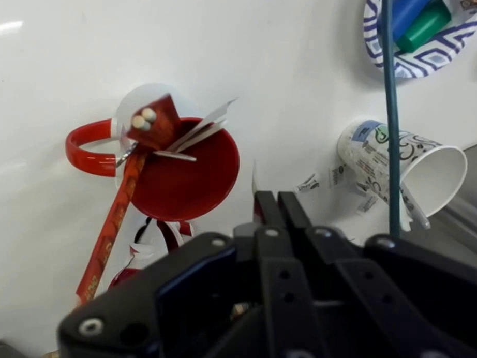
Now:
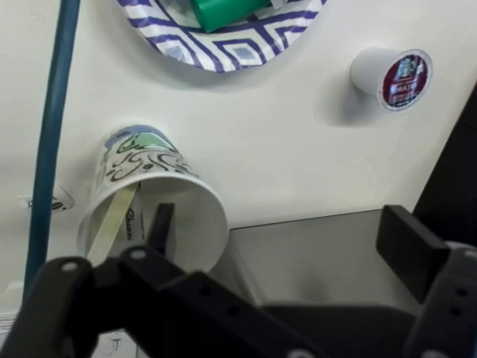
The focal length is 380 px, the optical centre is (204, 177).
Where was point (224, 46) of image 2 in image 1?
[422, 58]
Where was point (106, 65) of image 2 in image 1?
[345, 91]
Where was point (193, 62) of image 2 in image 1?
[411, 75]
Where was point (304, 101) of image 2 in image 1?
[462, 71]
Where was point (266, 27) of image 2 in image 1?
[445, 37]
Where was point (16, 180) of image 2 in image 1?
[293, 176]
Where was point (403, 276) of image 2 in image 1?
on the gripper
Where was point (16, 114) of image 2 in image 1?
[296, 136]
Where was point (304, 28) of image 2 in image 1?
[474, 31]
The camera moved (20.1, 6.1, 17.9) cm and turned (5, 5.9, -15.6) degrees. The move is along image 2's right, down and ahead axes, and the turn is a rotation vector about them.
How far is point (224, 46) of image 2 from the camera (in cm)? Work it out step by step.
In image 1: (422, 58)
Lens distortion: small
Without the rotation = (422, 58) rotated by (-5, -5.9, 15.6) degrees = (388, 151)
Disparity in x = 388 - 224 = 164 px
Pixels from centre = 388 - 204 = 184 px
Depth = (focal length × move right - pixels from centre × move ahead) / disparity = (380 × 20.1 - 184 × 17.9) / 164 = (7638 - 3293.6) / 164 = 4344.4 / 164 = 26.5 cm
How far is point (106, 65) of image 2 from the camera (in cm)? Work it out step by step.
In image 1: (345, 91)
Lens distortion: small
Without the rotation = (345, 91) rotated by (-5, -5.9, 15.6) degrees = (314, 161)
Disparity in x = 314 - 106 = 208 px
Pixels from centre = 314 - 204 = 110 px
Depth = (focal length × move right - pixels from centre × move ahead) / disparity = (380 × 20.1 - 110 × 17.9) / 208 = (7638 - 1969) / 208 = 5669 / 208 = 27.3 cm
